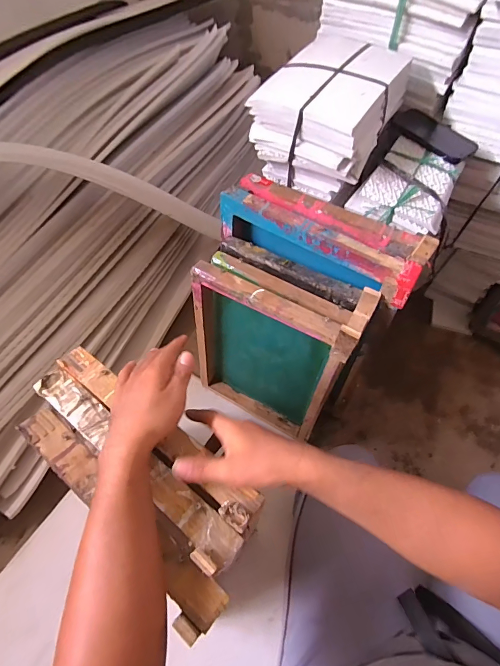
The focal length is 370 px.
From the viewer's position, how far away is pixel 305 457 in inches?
14.47

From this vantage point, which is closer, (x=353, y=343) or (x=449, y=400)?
(x=353, y=343)

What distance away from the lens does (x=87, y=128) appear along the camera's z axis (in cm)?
89.3

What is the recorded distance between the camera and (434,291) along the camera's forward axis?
1002 mm

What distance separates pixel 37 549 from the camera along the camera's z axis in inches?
28.98

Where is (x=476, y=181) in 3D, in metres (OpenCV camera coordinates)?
(0.478, -0.319, 0.759)

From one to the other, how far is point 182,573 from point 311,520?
0.267 metres

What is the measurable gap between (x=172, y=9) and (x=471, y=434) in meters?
1.377

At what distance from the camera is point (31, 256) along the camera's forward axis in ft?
2.821

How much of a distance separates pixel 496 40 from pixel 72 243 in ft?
2.998

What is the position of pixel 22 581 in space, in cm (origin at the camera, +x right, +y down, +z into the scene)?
(-43.3, 47.5, 70.3)

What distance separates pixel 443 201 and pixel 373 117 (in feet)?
0.605

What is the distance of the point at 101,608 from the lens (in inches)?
12.30

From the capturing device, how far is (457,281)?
94.7cm

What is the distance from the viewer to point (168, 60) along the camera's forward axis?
3.076 feet

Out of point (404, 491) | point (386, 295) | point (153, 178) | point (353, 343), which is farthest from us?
point (153, 178)

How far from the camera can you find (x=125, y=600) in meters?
0.323

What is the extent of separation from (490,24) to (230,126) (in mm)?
662

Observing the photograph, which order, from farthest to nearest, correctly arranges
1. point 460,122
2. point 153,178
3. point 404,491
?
point 153,178, point 460,122, point 404,491

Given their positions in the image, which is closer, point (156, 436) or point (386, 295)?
point (156, 436)

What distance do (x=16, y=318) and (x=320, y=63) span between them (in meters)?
0.807

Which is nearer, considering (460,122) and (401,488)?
(401,488)

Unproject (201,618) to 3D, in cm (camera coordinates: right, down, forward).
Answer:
(-4.7, 28.1, 35.2)
